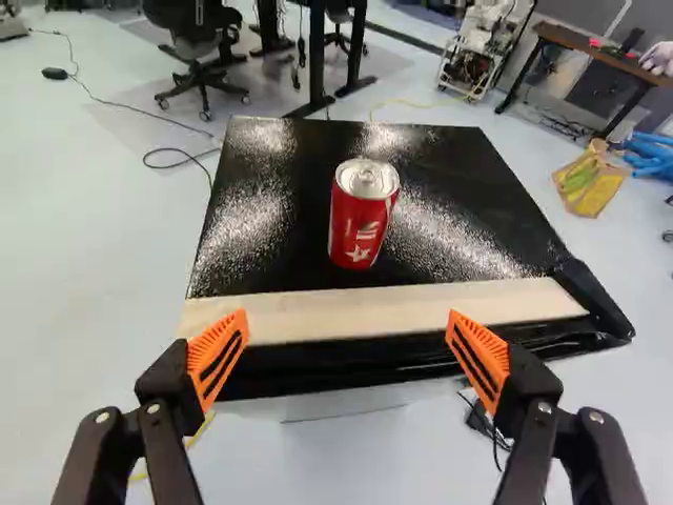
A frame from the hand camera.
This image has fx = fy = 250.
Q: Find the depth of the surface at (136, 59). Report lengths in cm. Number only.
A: 219.9
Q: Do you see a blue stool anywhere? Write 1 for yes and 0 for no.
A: 0
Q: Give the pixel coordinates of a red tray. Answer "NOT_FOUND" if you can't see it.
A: NOT_FOUND
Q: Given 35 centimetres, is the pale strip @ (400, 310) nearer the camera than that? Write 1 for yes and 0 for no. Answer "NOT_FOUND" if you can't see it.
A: 1
